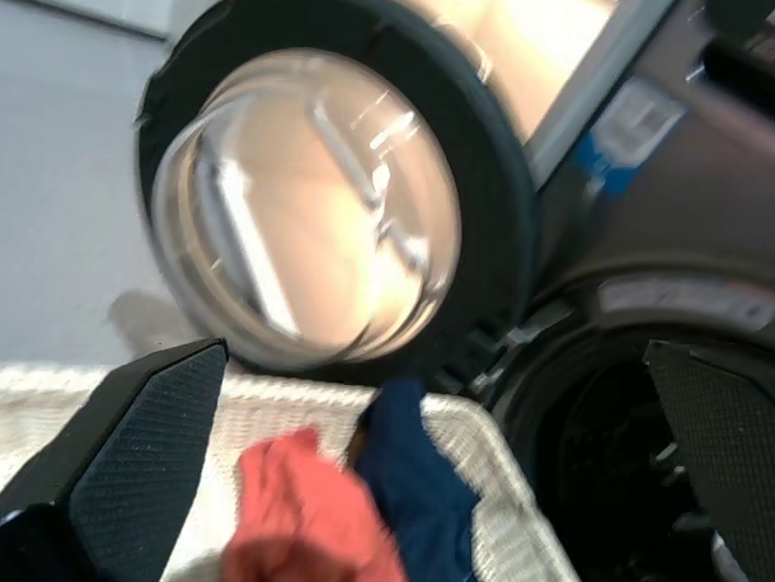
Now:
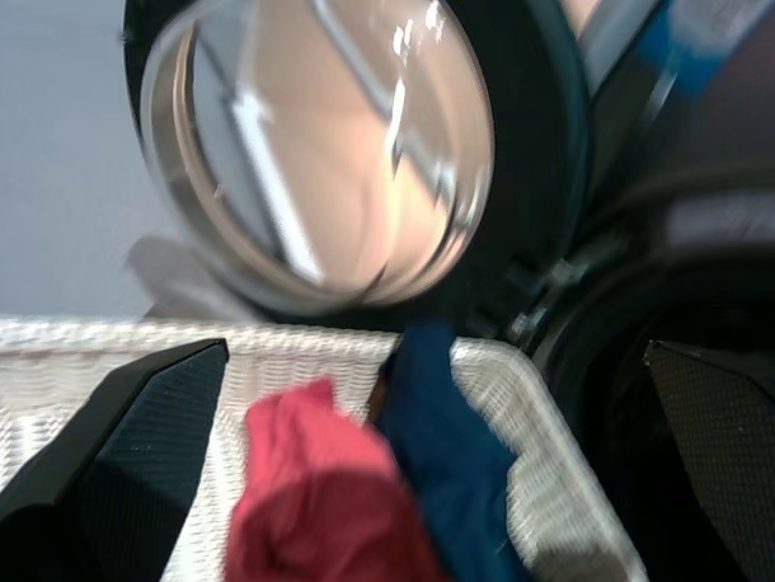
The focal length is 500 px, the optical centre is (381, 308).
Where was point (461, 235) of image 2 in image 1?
[431, 303]
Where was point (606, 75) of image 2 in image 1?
[547, 179]
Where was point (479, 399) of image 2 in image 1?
[447, 447]
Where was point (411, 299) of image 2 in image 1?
[385, 356]
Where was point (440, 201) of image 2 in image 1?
[414, 274]
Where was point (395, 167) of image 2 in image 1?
[378, 245]
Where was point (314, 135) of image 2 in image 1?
[306, 214]
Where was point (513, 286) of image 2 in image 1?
[475, 347]
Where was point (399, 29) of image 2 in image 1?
[381, 133]
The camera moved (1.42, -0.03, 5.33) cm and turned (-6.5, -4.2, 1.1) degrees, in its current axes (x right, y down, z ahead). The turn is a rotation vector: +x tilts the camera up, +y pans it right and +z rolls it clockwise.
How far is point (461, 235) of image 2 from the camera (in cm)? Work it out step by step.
Match in image 1: (431, 303)
Lens distortion: small
With the camera's turn undone = (431, 303) rotated by (6.5, 4.2, -1.1) degrees = (468, 244)
Disparity in y = 244 − 235 = 9 px, too small to triangulate
Depth by eye ≈ 37.8 cm
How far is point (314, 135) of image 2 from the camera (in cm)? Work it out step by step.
Match in image 1: (306, 214)
Lens distortion: small
With the camera's turn undone = (306, 214) rotated by (6.5, 4.2, -1.1) degrees = (339, 156)
Disparity in x = 339 − 314 = 25 px
Pixels from centre = 339 − 381 = -42 px
Depth = (focal length × move right − pixels from centre × move ahead) ÷ disparity = (500 × 1.42 − (-42) × 5.33) ÷ 25 = (710 − (-223.86)) ÷ 25 = 933.86 ÷ 25 = 37.4 cm
